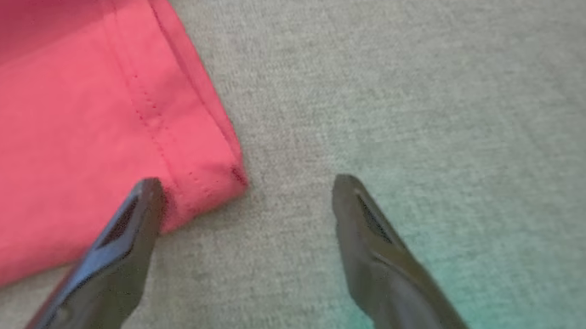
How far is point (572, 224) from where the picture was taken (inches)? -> It's roughly 4.8 inches from the lens.
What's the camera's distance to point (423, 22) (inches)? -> It's 6.4 inches away.
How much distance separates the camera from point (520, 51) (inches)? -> Approximately 6.0 inches.
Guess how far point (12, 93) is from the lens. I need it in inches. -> Approximately 5.3 inches.
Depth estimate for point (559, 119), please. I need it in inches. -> It's 5.5 inches away.
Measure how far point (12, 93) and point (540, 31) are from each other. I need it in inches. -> My estimate is 7.4 inches.
